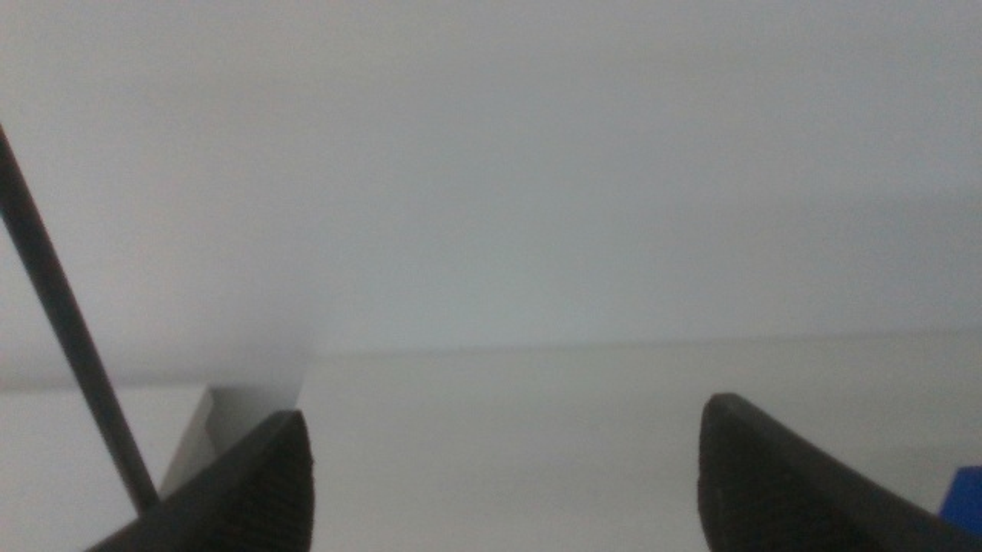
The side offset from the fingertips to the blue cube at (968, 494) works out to 27 centimeters right.
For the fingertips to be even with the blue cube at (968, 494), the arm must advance 23 centimeters.
